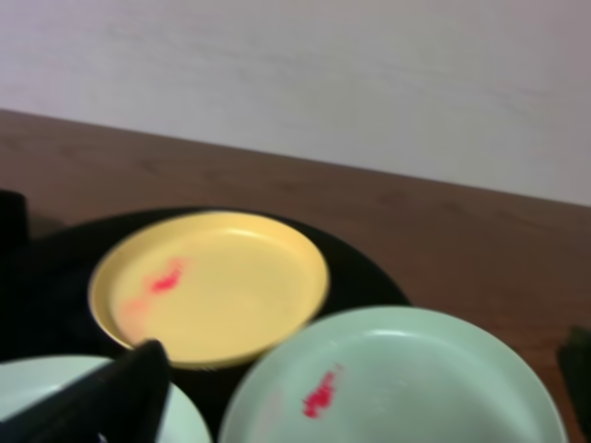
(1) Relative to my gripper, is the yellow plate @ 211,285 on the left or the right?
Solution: Left, no doubt.
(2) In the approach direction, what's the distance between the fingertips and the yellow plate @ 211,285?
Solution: 21.3 cm.
